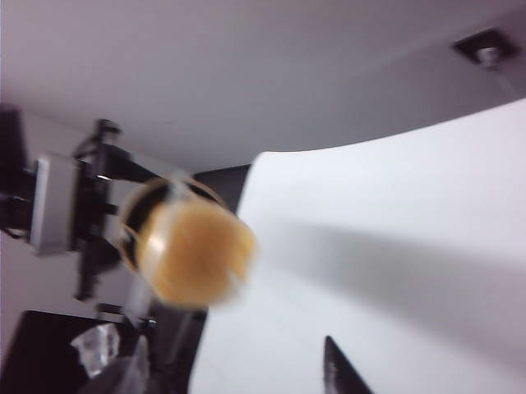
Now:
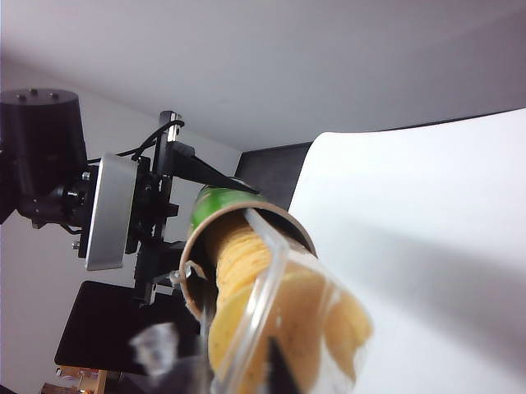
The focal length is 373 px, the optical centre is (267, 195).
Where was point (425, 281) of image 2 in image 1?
[351, 280]
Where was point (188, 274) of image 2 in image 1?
moved
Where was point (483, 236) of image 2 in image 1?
[395, 236]
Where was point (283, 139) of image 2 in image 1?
[234, 158]
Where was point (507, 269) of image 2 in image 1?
[414, 262]
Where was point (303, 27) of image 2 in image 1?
[247, 52]
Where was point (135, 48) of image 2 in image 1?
[79, 69]
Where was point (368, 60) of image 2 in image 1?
[309, 84]
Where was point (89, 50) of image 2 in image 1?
[30, 70]
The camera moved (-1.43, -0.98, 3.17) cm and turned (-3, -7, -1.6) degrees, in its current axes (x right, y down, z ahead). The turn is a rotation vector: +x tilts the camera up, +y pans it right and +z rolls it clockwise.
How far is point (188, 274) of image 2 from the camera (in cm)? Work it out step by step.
Match in image 1: it moved, so can't triangulate
Depth by eye: about 20.0 cm
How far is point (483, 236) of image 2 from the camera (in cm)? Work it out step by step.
Match in image 1: (395, 236)
Lens distortion: small
Corrected for the turn = (395, 236) rotated by (3, 7, 1.6) degrees = (447, 222)
Shift in x = 447 - 483 = -36 px
Pixels from centre = 447 - 267 = 180 px
Depth = (focal length * move right - pixels from centre * move ahead) / shift = (373 * (-1.43) - 180 * 3.17) / (-36) = (-533.39 - 570.6) / (-36) = -1103.99 / (-36) = 30.7 cm
